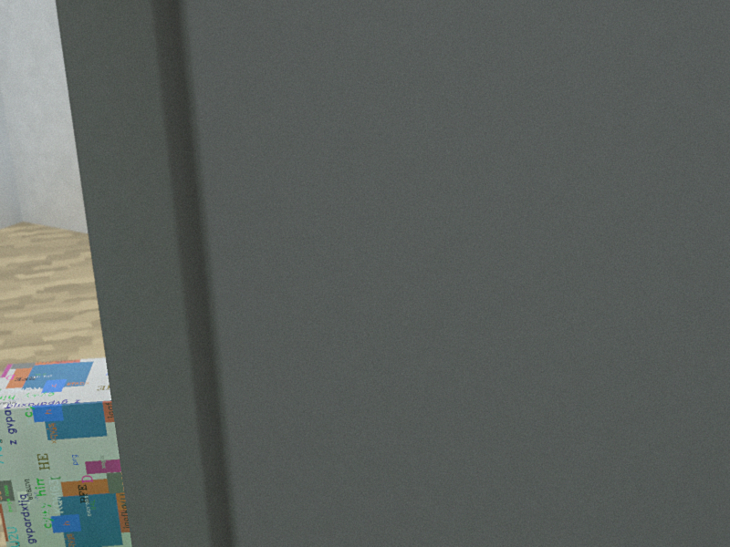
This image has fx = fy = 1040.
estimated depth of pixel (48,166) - 4.56 meters
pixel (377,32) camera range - 0.14 meters
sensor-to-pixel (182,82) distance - 0.14 meters
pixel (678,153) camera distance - 0.16 meters
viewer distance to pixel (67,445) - 0.64 meters
